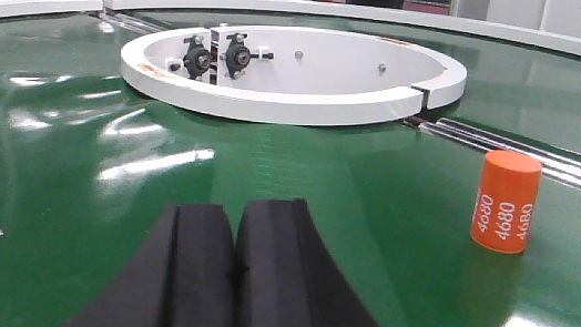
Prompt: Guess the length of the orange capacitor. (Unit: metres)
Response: 0.086 metres.

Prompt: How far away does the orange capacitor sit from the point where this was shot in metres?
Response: 0.463 metres.

